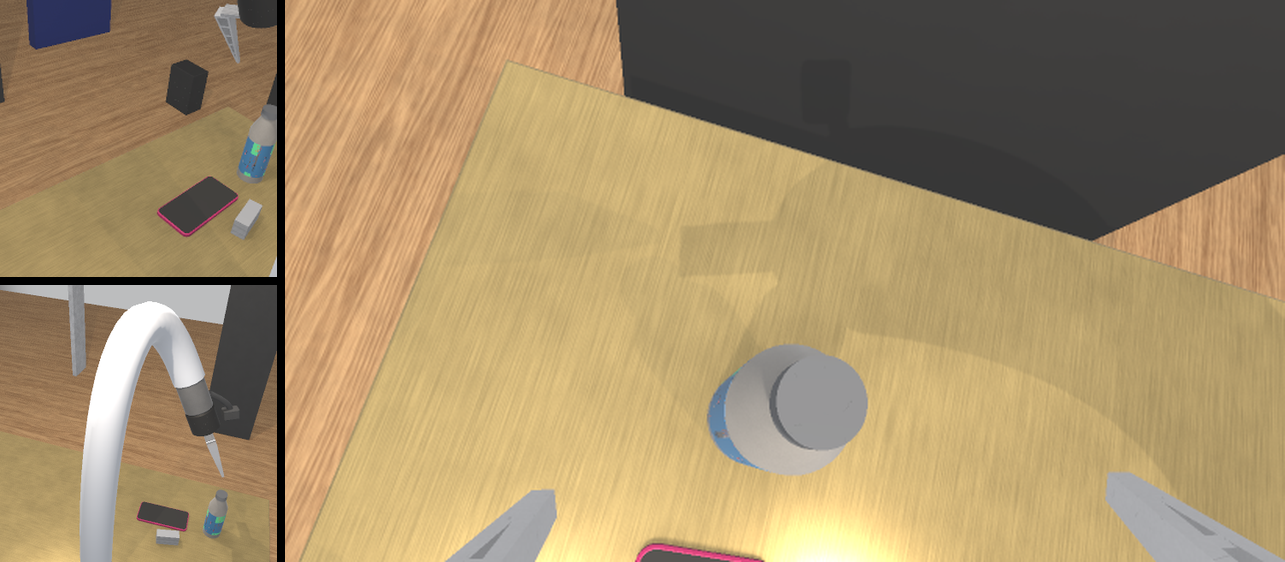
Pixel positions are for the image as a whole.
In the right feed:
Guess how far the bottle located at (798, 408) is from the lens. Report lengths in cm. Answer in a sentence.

From where the picture was taken, the bottle located at (798, 408) is about 20.3cm away.

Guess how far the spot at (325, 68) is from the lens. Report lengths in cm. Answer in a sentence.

From where the picture was taken, the spot at (325, 68) is about 114.4cm away.

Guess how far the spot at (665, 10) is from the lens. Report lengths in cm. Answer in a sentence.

From where the picture was taken, the spot at (665, 10) is about 62.1cm away.

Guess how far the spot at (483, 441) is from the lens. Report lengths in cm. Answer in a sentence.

From where the picture was taken, the spot at (483, 441) is about 32.1cm away.

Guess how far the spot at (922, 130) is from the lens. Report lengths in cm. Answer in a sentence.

From where the picture was taken, the spot at (922, 130) is about 71.7cm away.

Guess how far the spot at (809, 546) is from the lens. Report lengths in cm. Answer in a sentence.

From where the picture was taken, the spot at (809, 546) is about 33.9cm away.

